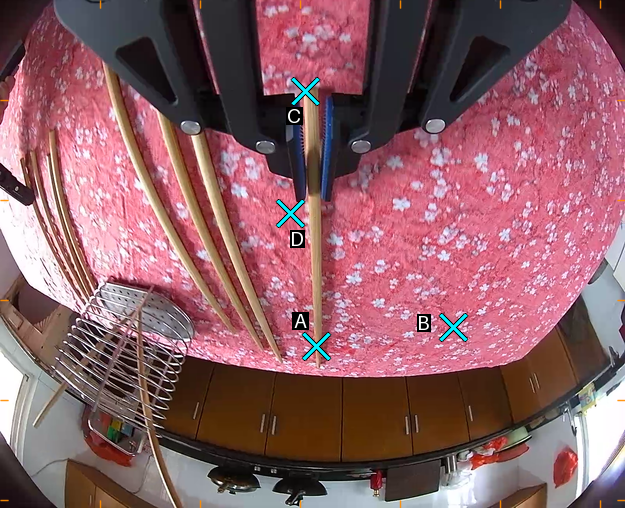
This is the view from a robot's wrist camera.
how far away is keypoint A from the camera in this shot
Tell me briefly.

Roughly 22.7cm from the viewpoint.

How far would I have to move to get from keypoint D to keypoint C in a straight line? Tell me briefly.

The distance is about 7.1cm.

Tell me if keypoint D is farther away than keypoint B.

No.

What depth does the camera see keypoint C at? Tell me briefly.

9.5cm.

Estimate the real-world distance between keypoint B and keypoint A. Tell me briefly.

roughly 14.1cm

